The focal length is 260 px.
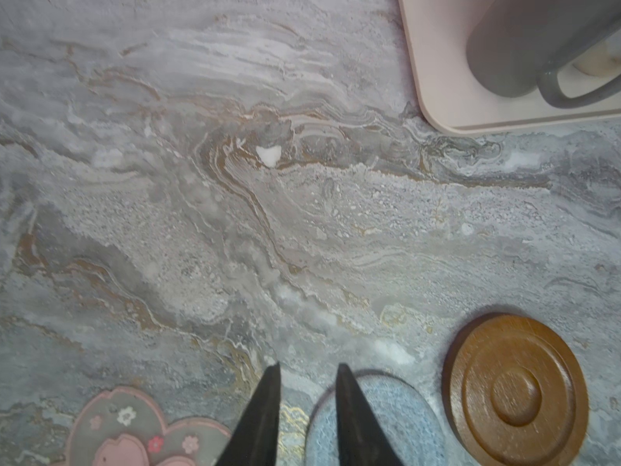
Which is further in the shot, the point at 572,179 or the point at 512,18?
the point at 572,179

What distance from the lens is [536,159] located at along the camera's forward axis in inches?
9.29

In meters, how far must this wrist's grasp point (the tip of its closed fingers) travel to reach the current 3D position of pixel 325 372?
0.117

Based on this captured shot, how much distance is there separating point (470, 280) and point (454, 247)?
1.13 inches

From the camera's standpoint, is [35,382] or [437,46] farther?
[437,46]

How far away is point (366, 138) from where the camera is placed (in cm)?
22.6

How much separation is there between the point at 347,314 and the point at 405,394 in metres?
0.070

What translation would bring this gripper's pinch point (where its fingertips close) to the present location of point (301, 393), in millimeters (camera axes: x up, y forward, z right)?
(-63, 103, -5)

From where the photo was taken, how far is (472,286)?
0.716 ft

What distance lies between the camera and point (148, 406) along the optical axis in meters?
0.190

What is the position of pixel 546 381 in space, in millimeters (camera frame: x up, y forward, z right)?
(-108, 206, 183)

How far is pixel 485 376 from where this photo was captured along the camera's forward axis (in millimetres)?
203

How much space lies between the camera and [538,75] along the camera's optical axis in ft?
0.681

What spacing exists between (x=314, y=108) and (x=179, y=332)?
20.1 cm

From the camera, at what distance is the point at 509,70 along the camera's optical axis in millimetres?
216

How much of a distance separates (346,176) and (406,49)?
129 millimetres

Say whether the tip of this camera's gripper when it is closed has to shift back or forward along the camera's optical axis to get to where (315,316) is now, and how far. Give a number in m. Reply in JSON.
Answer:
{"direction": "forward", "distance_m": 0.110}

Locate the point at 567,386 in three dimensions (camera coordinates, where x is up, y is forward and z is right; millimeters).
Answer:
(-111, 206, 199)

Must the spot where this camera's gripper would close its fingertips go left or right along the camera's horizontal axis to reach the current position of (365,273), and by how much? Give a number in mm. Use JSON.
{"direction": "right", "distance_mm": 46}

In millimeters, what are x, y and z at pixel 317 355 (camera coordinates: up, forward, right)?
(-87, 201, 5)

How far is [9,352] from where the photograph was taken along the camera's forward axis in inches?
7.38

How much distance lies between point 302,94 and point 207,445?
0.874ft

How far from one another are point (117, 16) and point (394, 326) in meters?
0.341

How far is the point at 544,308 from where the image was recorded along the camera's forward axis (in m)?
0.221

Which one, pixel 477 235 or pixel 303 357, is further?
pixel 477 235
